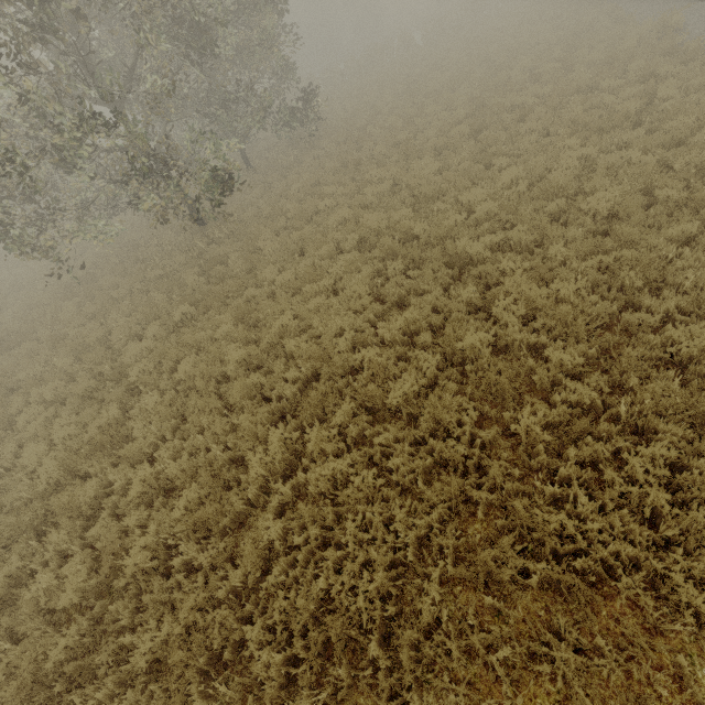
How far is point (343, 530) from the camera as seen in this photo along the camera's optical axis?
201 inches

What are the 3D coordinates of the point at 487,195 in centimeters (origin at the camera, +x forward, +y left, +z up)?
(968, -371, 431)

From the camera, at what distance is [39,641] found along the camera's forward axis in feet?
17.0

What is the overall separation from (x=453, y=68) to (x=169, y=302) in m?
23.4

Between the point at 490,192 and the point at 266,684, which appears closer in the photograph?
the point at 266,684

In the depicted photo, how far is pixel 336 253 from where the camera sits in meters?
10.6

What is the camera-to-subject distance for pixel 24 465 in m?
7.91

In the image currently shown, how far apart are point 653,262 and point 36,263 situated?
27575 mm

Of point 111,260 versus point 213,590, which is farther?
point 111,260

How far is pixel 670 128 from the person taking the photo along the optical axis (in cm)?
895

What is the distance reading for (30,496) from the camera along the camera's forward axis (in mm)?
7250

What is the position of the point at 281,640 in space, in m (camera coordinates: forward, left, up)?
(4.31, 0.87, -3.52)

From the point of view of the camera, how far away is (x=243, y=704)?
4133mm

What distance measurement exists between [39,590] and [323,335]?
6.36 metres

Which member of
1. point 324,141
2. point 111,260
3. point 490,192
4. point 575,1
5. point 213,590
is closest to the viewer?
point 213,590

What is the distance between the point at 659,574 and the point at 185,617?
5.65m

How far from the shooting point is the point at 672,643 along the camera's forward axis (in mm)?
3428

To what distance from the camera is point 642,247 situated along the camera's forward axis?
22.1ft

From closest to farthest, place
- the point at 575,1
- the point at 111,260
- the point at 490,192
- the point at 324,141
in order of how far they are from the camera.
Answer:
the point at 490,192, the point at 111,260, the point at 324,141, the point at 575,1

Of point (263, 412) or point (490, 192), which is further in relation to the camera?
point (490, 192)
